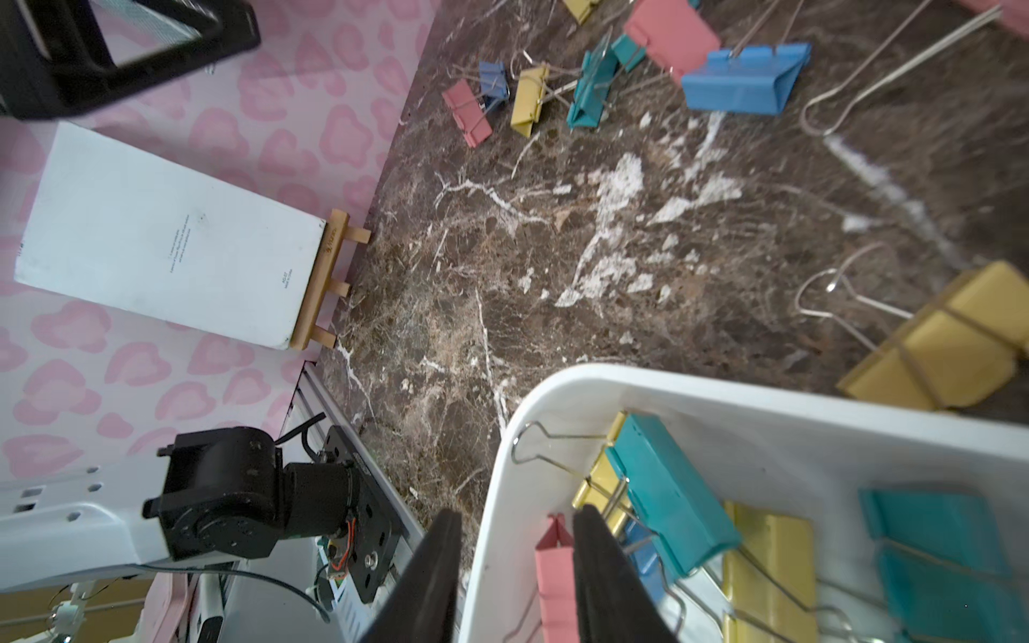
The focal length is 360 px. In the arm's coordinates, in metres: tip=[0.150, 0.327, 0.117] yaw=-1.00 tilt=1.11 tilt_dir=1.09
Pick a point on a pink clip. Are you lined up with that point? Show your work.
Pink clip: at (557, 573)
Going straight down, the gripper lands at: (640, 520)
Error right in the image ≈ -0.035 m
Error up in the image ≈ -0.019 m
Image right, in the arm's axes = (cos(yaw), sin(yaw)) = (cos(-1.00), sin(-1.00)) = (0.540, -0.841)
Image up, in the arm's axes = (-sin(yaw), cos(yaw)) = (0.841, 0.540)
Move = error right × image right + error up × image up = -0.035 × (0.540, -0.841) + (-0.019) × (0.841, 0.540) = (-0.035, 0.019) m
Goal = tip + move = (0.150, 0.327) + (-0.035, 0.019) = (0.115, 0.346) m
Distance to move = √((-0.035)² + 0.019²) = 0.040 m
Lined up (within 0.02 m)? 0.040 ≥ 0.02, so no
